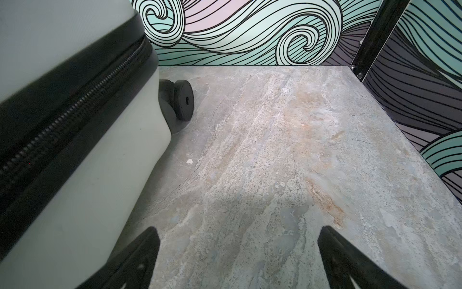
Guess how far the wheel located at (x=183, y=95) is from the lens. Depth: 244 millimeters.
Find how much the wheel located at (x=183, y=95) is above or below the end effector axis, per the wrist camera. You need 39 millimeters up.
Relative to the hand, does the wheel located at (x=183, y=95) fall on the left or right? Going by the photo, left.
